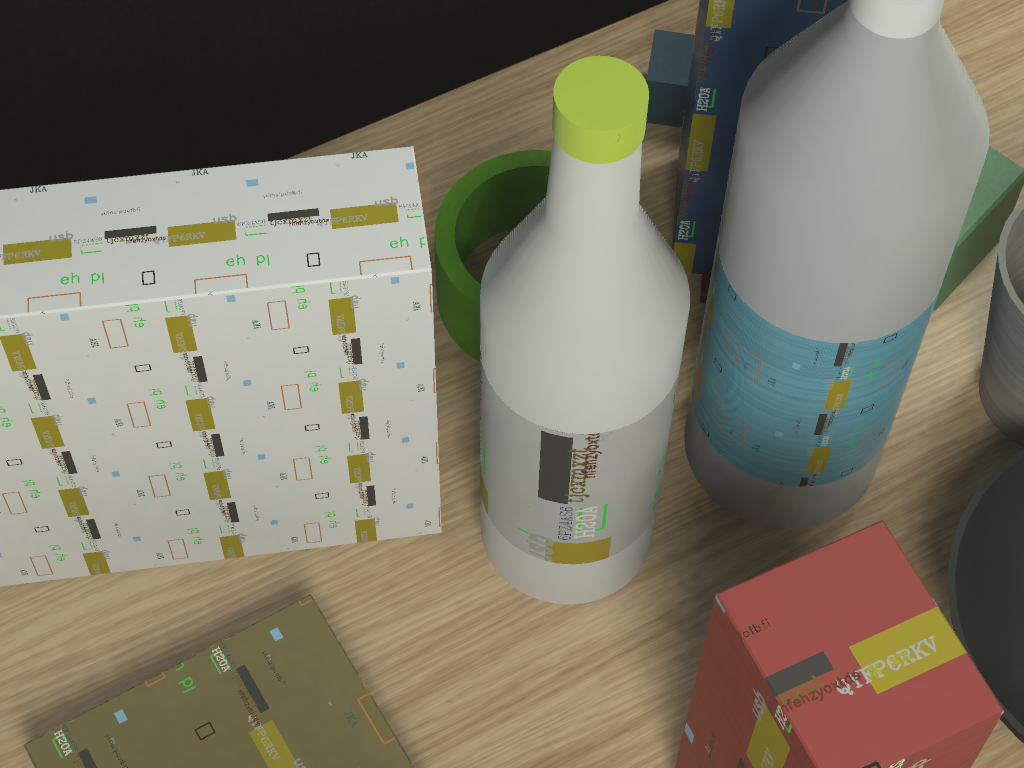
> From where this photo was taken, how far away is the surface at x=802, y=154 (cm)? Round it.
about 70 centimeters
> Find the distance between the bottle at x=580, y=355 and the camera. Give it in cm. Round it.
about 71 centimeters
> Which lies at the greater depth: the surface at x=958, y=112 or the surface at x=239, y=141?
the surface at x=239, y=141
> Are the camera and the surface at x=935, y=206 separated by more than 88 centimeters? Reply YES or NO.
NO
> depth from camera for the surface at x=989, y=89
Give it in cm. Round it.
about 103 centimeters
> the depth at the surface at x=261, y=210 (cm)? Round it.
about 73 centimeters
